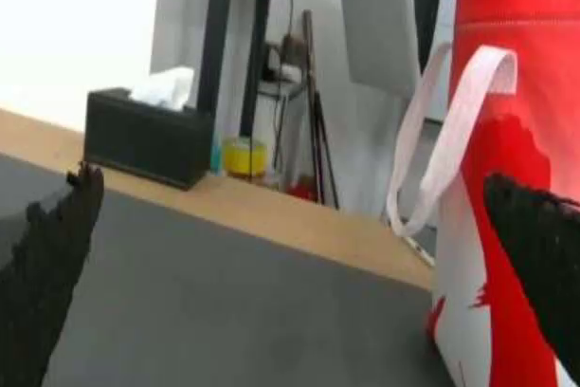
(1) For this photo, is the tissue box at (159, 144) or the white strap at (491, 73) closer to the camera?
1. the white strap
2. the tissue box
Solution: 1.
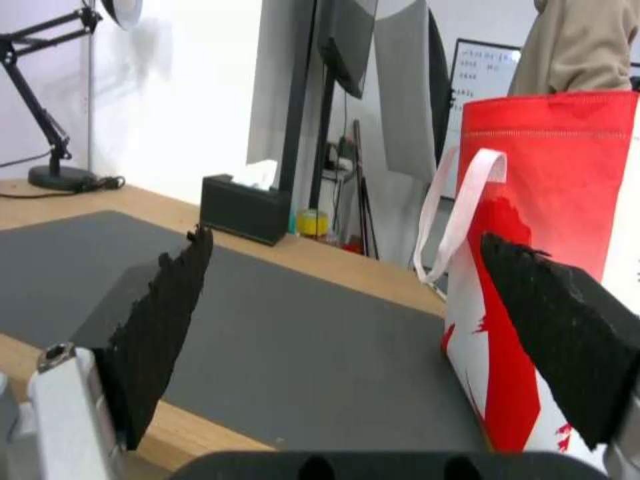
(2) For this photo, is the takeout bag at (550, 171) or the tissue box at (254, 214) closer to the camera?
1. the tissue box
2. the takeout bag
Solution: 2.
